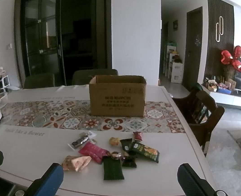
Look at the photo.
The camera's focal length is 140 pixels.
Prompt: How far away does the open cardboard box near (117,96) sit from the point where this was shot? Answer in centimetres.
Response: 56.8 centimetres, roughly.

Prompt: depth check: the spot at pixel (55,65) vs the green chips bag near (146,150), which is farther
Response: That would be the spot at pixel (55,65).

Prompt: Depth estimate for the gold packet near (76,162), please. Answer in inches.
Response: Looks like 12.8 inches.

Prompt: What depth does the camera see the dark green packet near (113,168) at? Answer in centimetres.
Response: Roughly 33.7 centimetres from the viewpoint.

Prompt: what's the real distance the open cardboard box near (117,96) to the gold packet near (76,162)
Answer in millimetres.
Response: Somewhere around 317 millimetres.

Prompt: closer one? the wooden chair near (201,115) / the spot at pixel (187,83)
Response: The wooden chair near (201,115).

